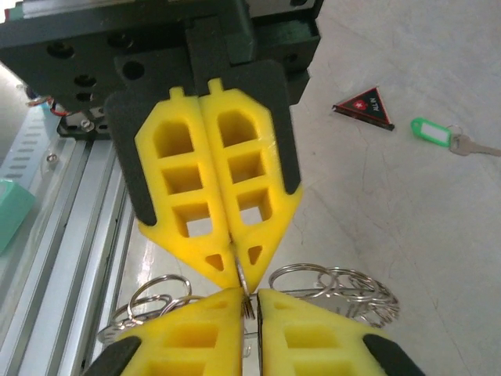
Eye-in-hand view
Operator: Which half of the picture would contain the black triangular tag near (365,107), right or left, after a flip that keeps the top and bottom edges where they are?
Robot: left
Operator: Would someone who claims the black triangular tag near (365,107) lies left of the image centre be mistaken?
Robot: yes
